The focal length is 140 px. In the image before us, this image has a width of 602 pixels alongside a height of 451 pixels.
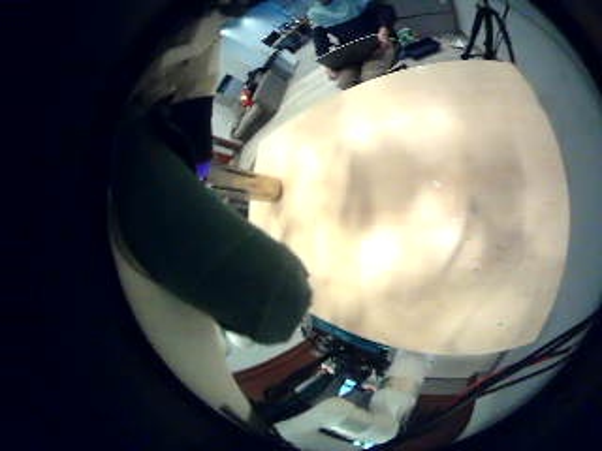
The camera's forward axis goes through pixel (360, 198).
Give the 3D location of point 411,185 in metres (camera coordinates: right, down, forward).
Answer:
(0.105, -0.029, 0.289)

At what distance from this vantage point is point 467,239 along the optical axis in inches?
8.66

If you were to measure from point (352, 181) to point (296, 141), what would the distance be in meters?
0.35

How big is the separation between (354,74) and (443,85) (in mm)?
632

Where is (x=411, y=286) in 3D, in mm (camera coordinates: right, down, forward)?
(104, 184, 256)

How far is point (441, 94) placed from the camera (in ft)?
0.89

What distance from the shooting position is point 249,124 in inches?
82.10

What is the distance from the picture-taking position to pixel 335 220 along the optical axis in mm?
371

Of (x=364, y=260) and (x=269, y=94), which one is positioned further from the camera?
(x=269, y=94)

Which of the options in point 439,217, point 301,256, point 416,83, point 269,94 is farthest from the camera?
point 269,94

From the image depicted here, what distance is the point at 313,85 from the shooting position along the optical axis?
5.642 feet

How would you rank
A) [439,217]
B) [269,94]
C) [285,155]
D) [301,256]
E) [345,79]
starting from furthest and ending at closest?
1. [269,94]
2. [345,79]
3. [285,155]
4. [301,256]
5. [439,217]

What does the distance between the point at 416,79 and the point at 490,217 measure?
0.39 m

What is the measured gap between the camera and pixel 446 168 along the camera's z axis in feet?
0.84

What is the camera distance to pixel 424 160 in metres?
0.28

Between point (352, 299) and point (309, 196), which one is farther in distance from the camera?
point (309, 196)

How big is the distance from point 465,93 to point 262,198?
702 millimetres

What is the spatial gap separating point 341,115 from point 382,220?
14.04 inches

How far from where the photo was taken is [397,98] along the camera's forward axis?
32.7cm

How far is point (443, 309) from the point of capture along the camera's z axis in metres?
0.21

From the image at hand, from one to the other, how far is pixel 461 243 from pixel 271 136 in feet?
3.03

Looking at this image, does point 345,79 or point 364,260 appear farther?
point 345,79

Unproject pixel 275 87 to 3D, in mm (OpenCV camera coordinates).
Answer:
(-1540, -1999, 1840)
